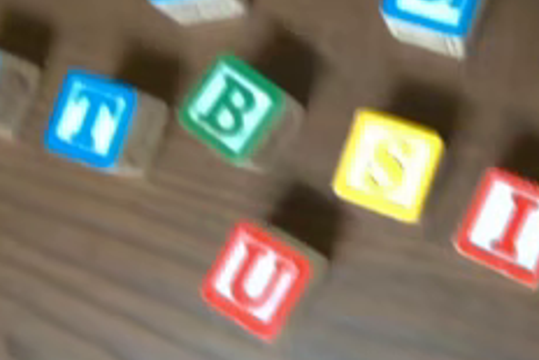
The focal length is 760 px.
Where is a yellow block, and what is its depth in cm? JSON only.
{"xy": [396, 149], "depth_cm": 25.3}
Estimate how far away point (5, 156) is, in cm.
31.5
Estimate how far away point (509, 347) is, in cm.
26.6
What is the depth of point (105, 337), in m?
0.296
